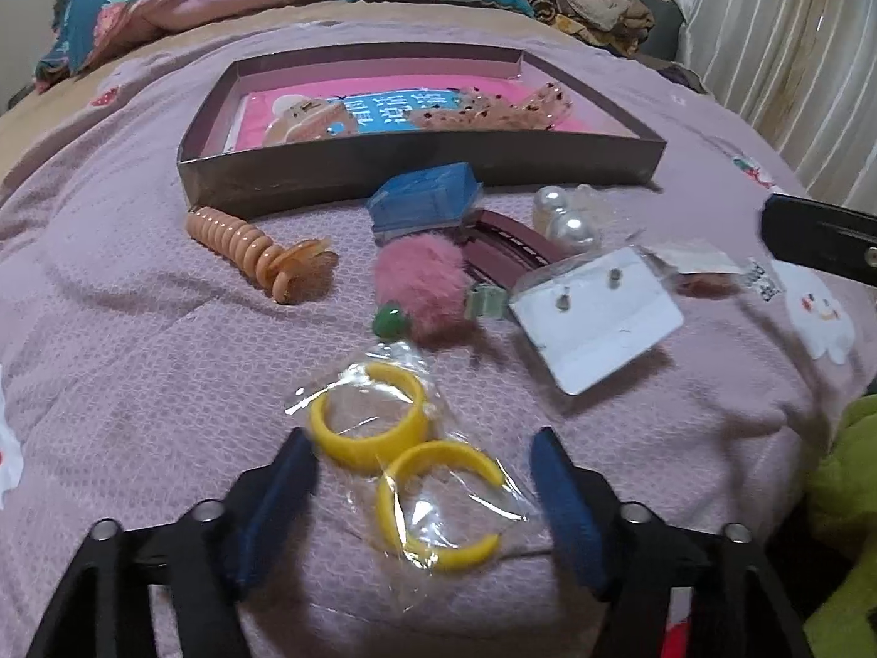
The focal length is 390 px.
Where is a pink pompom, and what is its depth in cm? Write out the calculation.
Position in the image: (421, 275)
Endpoints: (376, 299), (465, 271)
Apparent size = √((465 − 376)² + (299 − 271)²) = 93 px
Real size ≈ 3.2 cm
Depth = focal length × real size / apparent size = 390 × 3.2 / 93 = 13.4 cm
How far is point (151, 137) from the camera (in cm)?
22.8
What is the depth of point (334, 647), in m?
0.080
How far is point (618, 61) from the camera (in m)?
0.535
